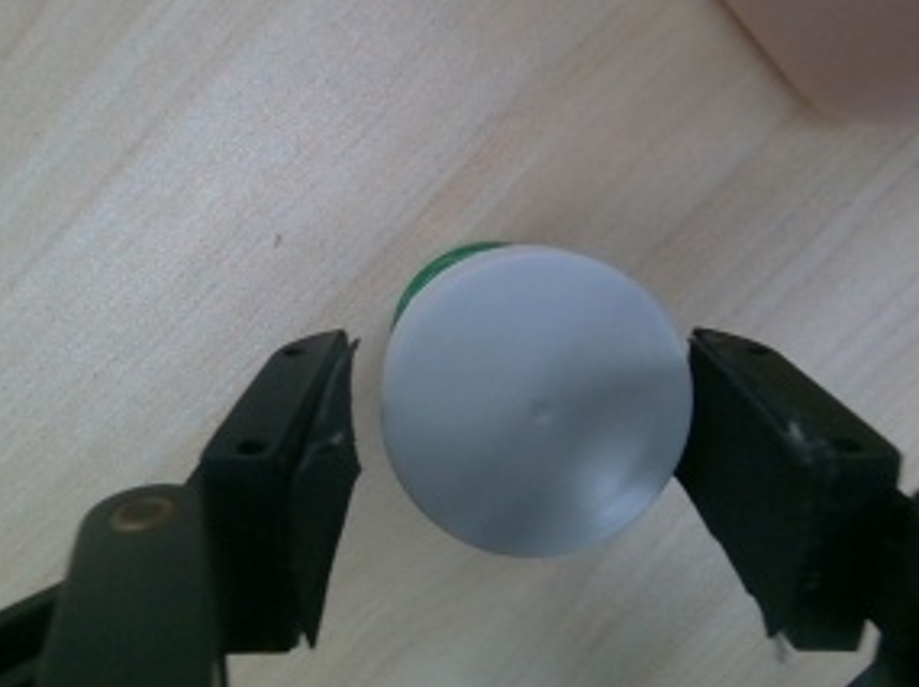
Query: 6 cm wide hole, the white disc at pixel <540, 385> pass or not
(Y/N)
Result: Y
